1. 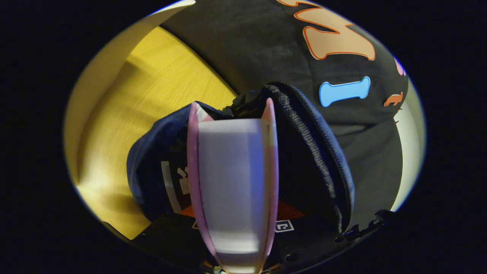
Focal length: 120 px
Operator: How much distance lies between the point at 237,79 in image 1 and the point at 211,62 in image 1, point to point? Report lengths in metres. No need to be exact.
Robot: ~0.11 m
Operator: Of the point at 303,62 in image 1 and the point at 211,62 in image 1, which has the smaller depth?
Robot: the point at 303,62 in image 1
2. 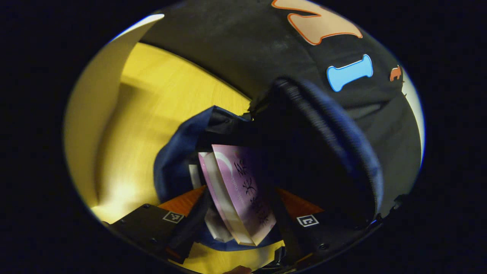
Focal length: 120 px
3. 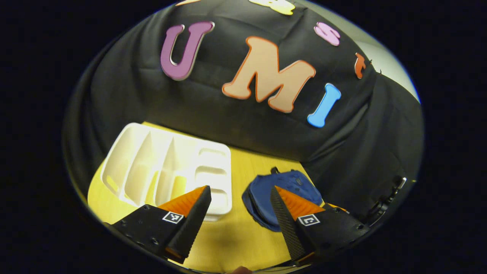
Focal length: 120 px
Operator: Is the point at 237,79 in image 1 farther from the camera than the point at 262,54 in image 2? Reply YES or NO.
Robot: YES
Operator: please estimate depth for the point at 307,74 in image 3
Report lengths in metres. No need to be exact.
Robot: ~0.41 m
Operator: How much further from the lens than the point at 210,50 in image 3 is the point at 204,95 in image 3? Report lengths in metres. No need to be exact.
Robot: ~0.14 m
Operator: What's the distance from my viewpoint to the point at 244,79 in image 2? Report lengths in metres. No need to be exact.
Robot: ~0.37 m
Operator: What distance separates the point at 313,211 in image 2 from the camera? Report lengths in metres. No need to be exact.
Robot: ~0.07 m
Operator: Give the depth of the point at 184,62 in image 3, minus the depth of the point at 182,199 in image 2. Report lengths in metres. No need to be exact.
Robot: 0.24 m
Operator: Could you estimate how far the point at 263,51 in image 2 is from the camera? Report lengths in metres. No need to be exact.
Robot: ~0.25 m
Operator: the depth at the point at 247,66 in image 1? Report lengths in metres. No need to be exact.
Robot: ~0.31 m
